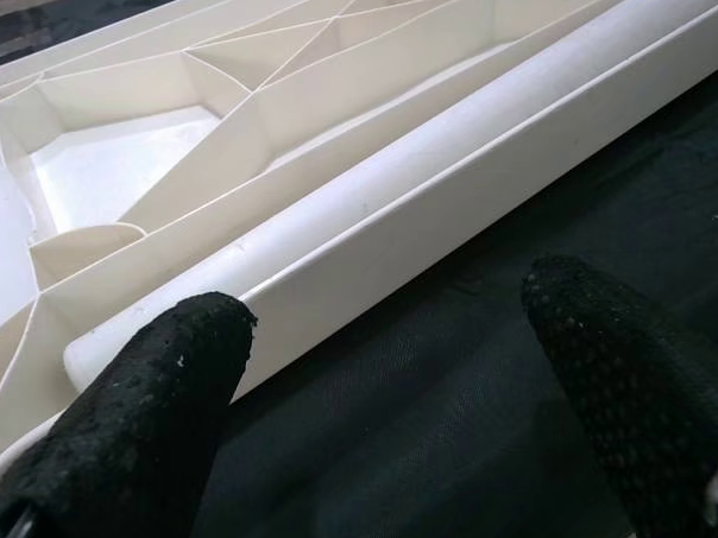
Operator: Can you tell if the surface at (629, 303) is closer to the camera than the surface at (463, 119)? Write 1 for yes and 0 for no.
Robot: 1
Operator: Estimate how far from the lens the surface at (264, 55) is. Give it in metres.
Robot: Approximately 0.292 m.
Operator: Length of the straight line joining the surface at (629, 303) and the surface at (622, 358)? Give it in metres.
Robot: Approximately 0.010 m.
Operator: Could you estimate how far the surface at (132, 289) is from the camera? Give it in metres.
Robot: Approximately 0.158 m.
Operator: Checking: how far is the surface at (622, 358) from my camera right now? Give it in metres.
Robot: Approximately 0.070 m.
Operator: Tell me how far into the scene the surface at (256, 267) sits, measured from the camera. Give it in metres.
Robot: Approximately 0.149 m.
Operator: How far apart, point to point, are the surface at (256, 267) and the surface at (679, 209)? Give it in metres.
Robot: Approximately 0.151 m.
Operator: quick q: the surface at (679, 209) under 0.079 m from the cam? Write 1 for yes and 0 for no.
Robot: 0
